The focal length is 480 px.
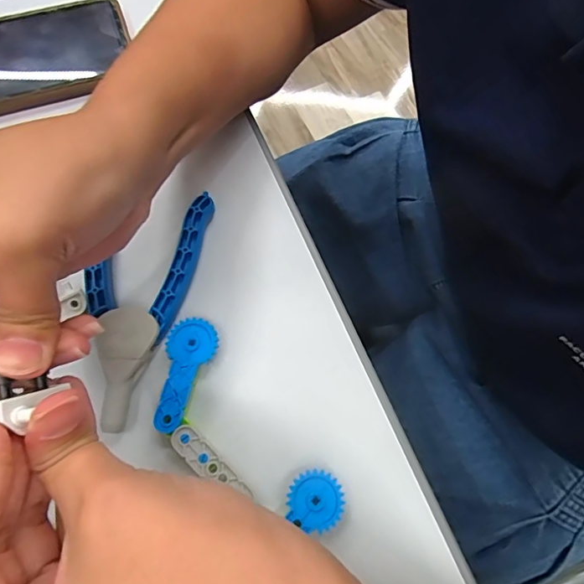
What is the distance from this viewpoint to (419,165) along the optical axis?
458 mm

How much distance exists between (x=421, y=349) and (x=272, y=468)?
243 millimetres

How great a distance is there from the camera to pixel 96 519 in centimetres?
13.6

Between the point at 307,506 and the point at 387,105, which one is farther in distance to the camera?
the point at 387,105

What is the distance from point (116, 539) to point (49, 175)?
0.111 m

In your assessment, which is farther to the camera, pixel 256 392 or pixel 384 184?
pixel 384 184

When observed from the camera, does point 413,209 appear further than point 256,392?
Yes

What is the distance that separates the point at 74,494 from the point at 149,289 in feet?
0.469

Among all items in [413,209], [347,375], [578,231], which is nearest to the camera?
[578,231]

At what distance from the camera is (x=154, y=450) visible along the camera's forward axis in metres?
0.243

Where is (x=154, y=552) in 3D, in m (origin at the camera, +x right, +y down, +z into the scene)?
(-0.035, 0.067, 0.131)

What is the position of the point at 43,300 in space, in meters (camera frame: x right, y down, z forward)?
(-0.084, 0.002, 0.166)

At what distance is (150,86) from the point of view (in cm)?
19.9

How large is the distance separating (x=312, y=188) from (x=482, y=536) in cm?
33.3

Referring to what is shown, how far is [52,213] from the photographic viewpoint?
15.2cm

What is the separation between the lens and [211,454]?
0.762 feet

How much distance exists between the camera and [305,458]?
24.5cm

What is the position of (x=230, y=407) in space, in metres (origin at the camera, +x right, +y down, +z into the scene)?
(-0.031, 0.058, 0.251)

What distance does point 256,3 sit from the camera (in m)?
0.261

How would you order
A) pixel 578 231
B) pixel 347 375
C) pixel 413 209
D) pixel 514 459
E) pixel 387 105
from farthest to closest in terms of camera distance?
pixel 387 105 → pixel 413 209 → pixel 514 459 → pixel 347 375 → pixel 578 231

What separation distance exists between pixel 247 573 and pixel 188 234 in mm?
176

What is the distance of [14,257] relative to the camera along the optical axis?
148mm

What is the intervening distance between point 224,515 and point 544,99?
21.3 cm
